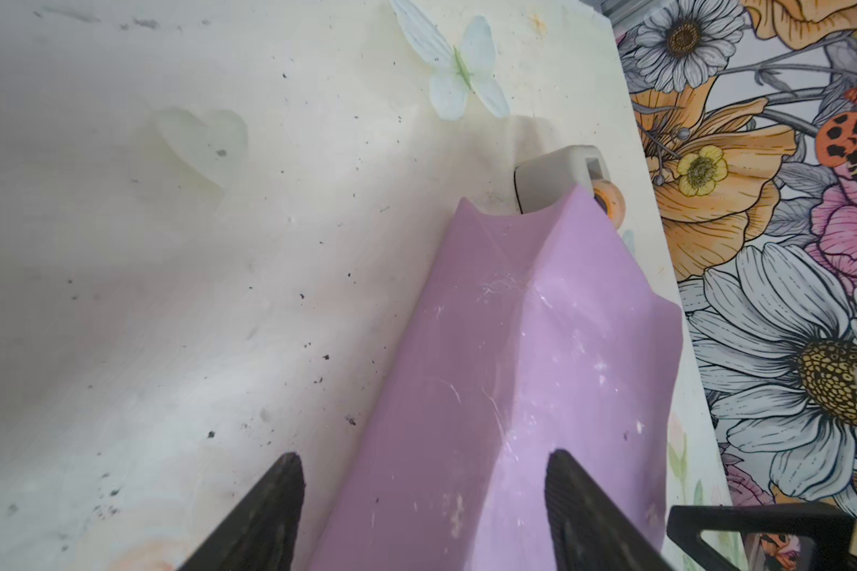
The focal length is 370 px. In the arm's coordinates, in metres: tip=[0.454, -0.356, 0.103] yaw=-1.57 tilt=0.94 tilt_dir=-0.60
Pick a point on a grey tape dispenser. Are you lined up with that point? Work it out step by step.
Grey tape dispenser: pixel (555, 179)
Going straight down, the gripper lands at: (301, 437)
Offset right in the picture ≈ 0.159 m
Offset up in the picture ≈ 0.150 m
Picture right, in the arm's axes = (cos(yaw), sin(yaw)) = (cos(-1.57), sin(-1.57)) = (0.001, -1.000)
Picture up, in the arm's axes = (-sin(yaw), cos(yaw)) = (1.000, 0.001)
Move = offset right × picture right + offset up × picture up = 0.159 × (0.001, -1.000) + 0.150 × (1.000, 0.001) = (0.150, -0.159) m
Target = tip + move = (0.454, -0.356) + (0.150, -0.159) = (0.604, -0.515) m
Length of the move = √(0.150² + (-0.159)²) = 0.219 m
Lined up (within 0.02 m)? 0.219 ≥ 0.02, so no
